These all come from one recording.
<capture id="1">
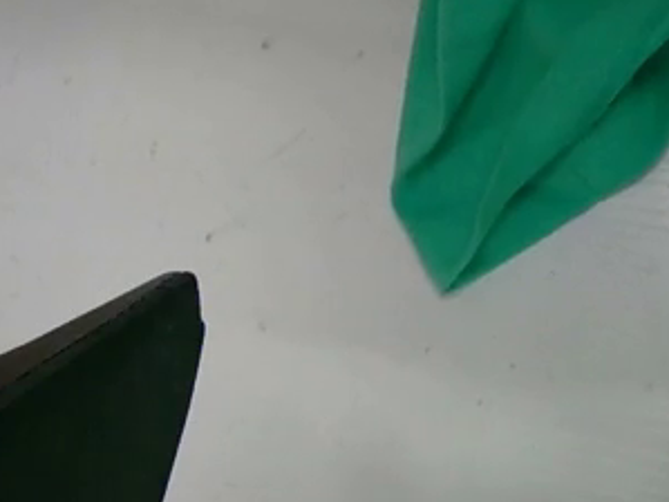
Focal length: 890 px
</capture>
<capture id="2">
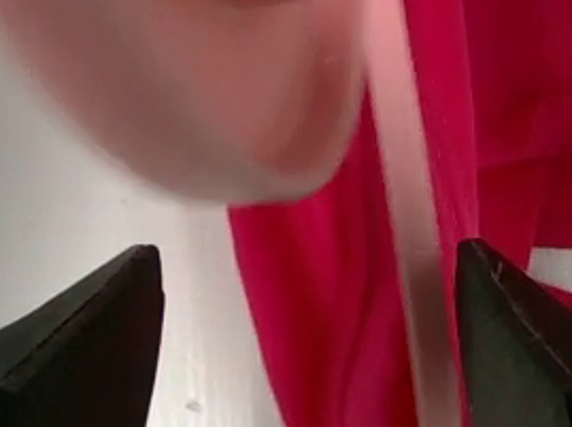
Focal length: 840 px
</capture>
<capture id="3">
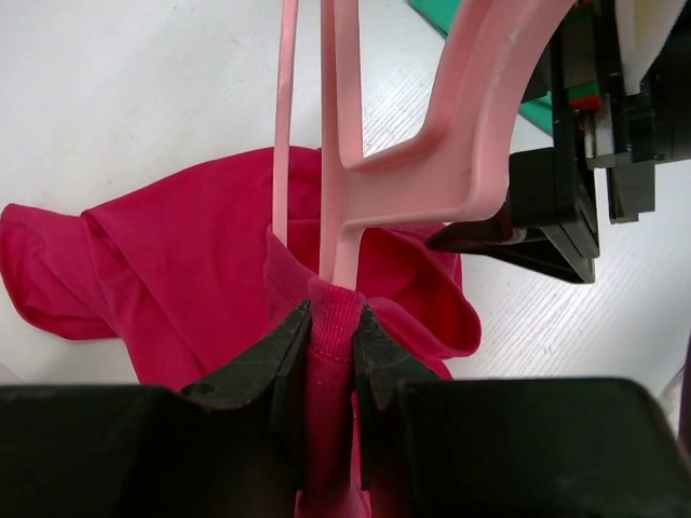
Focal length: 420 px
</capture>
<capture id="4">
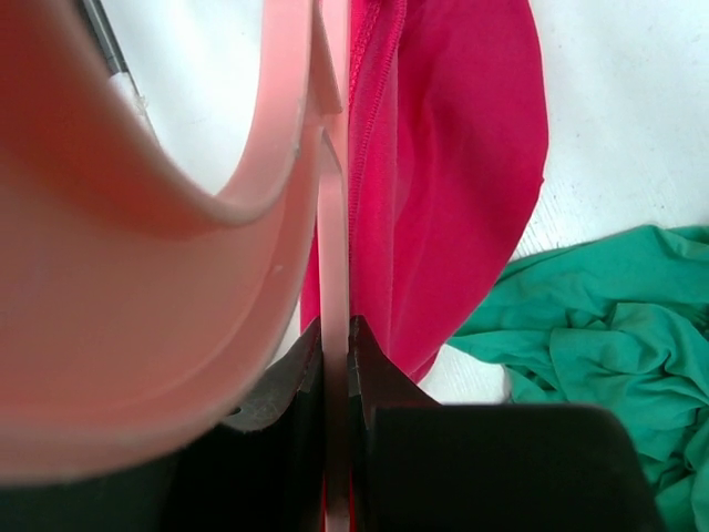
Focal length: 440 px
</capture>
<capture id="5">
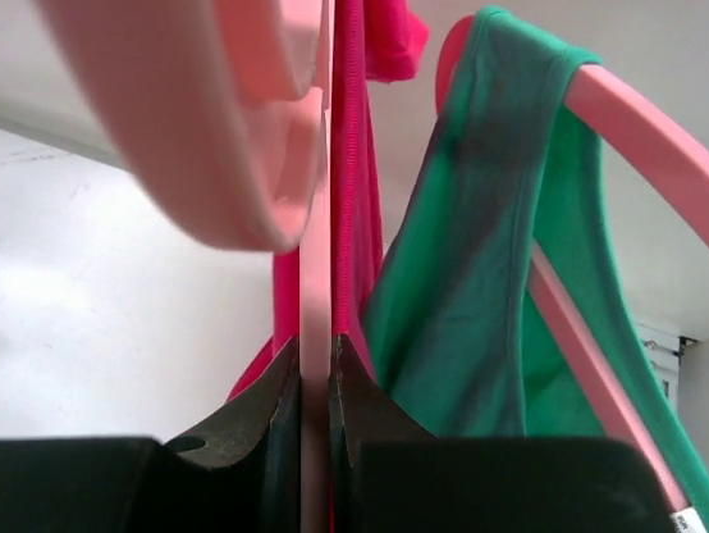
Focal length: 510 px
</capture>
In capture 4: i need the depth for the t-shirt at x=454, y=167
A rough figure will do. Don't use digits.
three hundred seventy-two millimetres

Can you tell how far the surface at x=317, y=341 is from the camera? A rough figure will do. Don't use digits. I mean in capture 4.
one hundred seventeen millimetres

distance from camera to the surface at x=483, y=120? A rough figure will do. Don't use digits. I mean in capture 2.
three hundred twenty-two millimetres

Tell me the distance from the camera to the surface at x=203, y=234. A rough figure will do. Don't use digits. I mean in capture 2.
three hundred forty-three millimetres

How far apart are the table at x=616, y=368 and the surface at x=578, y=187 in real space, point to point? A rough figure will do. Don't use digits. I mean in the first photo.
fifty millimetres

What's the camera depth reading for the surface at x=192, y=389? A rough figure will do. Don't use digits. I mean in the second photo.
three hundred forty-two millimetres

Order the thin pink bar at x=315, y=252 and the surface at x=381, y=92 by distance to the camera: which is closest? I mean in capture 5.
the thin pink bar at x=315, y=252

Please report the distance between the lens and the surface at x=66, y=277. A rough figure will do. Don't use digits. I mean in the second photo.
three hundred forty-three millimetres

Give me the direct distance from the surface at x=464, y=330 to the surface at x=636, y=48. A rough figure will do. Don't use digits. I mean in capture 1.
ninety-one millimetres

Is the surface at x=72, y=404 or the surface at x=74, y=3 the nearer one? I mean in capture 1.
the surface at x=72, y=404

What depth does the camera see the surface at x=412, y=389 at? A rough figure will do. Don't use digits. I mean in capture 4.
eighty-five millimetres

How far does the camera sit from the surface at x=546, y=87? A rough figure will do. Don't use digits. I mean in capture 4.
three hundred eighty-nine millimetres

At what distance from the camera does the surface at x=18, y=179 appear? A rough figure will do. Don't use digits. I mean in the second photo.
three hundred forty-three millimetres

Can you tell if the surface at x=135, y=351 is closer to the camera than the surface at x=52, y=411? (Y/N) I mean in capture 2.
N

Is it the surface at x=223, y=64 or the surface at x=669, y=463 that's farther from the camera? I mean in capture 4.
the surface at x=223, y=64

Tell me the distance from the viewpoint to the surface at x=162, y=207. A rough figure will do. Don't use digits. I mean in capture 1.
two hundred ninety-five millimetres

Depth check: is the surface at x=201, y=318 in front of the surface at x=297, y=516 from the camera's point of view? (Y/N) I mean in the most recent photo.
N

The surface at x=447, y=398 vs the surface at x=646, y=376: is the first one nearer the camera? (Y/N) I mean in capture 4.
N

